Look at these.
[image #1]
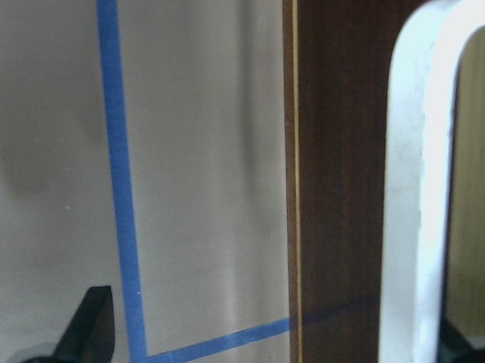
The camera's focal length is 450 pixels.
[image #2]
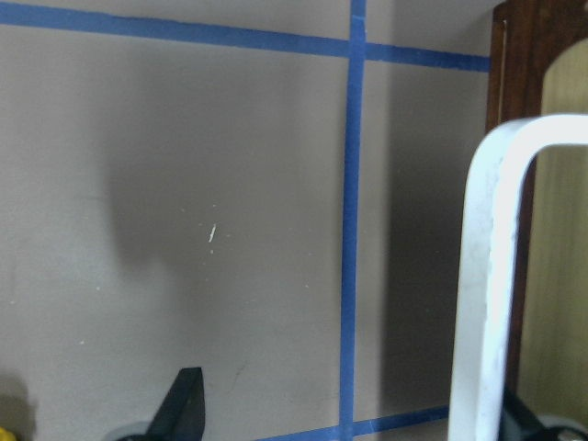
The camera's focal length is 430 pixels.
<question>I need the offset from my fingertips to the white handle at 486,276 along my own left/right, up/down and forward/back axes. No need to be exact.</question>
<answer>right 0.05 metres, up 0.04 metres, back 0.02 metres</answer>
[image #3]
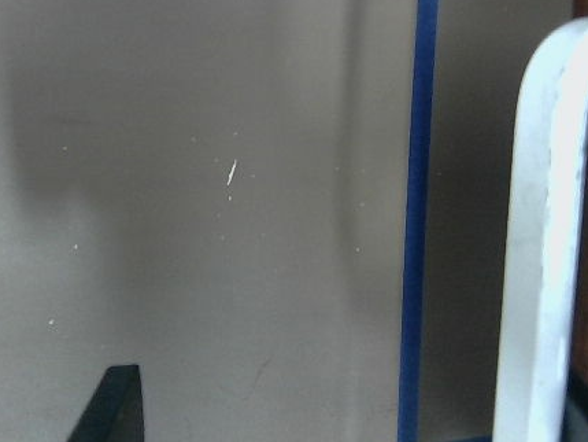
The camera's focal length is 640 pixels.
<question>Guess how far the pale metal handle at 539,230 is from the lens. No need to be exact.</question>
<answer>0.13 metres</answer>
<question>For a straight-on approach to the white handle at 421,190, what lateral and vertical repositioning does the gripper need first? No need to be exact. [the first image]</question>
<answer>right 0.05 metres, up 0.04 metres</answer>
